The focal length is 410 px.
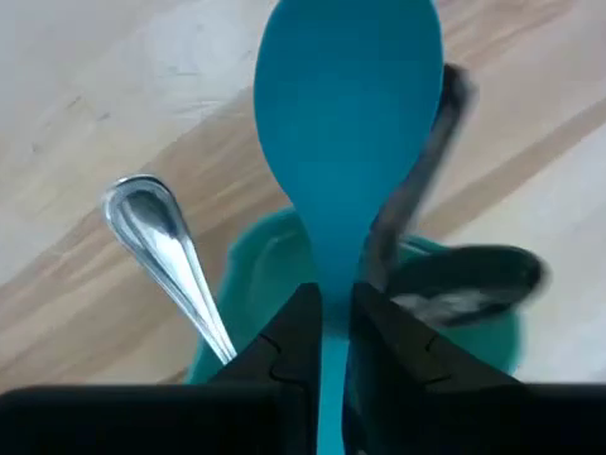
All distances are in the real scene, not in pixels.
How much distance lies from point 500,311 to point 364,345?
6.9 cm

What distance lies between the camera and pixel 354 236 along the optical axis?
3.85 inches

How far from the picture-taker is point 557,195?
7.73 inches

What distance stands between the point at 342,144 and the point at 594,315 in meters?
0.191

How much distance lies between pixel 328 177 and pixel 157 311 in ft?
0.426

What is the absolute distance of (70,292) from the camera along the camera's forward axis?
184 millimetres

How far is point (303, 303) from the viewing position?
0.089 m

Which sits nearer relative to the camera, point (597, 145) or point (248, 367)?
point (248, 367)

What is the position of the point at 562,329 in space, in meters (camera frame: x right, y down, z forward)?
(0.132, 0.052, 0.206)

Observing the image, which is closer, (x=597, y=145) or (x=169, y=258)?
(x=169, y=258)

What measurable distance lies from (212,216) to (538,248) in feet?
0.516

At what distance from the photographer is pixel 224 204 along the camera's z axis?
184mm

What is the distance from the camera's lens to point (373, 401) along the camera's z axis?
7.9 centimetres

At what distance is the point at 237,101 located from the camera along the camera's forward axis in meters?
0.179

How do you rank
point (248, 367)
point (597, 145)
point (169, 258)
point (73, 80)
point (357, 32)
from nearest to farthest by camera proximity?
point (248, 367) → point (357, 32) → point (169, 258) → point (73, 80) → point (597, 145)

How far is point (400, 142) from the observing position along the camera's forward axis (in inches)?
3.58

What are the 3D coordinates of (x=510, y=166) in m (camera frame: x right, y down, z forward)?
(0.098, -0.029, 0.193)
